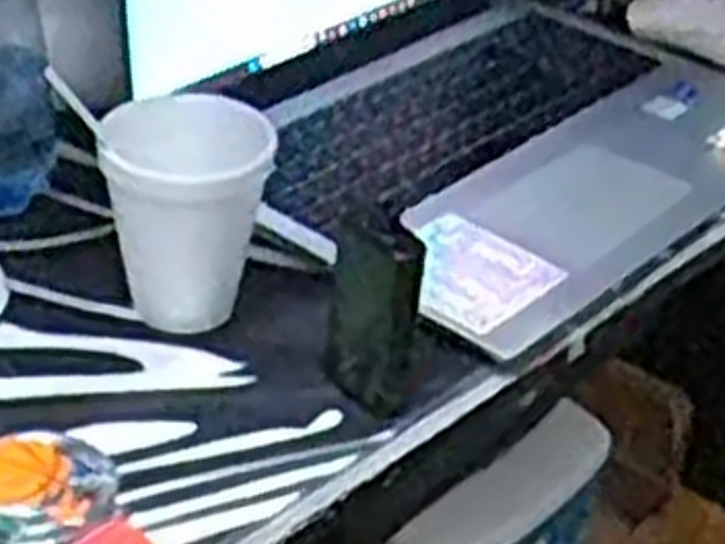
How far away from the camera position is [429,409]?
2.164 feet

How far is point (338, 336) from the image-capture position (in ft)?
2.166

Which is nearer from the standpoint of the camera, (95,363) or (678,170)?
(95,363)

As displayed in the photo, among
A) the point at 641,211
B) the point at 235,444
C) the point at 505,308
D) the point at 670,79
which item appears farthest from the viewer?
the point at 670,79

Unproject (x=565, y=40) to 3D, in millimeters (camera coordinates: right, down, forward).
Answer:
(132, -151, 964)

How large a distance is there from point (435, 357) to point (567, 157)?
220mm

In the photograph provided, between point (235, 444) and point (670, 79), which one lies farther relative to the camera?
point (670, 79)

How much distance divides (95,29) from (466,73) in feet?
0.846

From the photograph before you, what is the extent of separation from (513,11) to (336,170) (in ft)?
0.789

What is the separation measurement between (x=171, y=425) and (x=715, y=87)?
434 millimetres

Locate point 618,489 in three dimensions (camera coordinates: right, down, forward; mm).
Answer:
(203, 171, 1199)

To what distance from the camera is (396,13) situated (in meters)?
0.929

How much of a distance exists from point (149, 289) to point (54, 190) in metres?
0.105

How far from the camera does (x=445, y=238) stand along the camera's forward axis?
2.440ft

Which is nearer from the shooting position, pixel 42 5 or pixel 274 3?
pixel 42 5

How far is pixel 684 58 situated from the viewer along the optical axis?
95.2 cm

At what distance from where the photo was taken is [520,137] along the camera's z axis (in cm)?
85.9

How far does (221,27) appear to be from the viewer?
87.6cm

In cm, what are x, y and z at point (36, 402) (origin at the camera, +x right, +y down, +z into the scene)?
(-14.0, 5.6, 64.5)

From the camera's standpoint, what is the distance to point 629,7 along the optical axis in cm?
100.6

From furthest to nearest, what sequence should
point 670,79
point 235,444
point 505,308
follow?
point 670,79
point 505,308
point 235,444

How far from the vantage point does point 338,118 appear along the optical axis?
0.852 meters

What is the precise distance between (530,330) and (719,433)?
50.6 centimetres
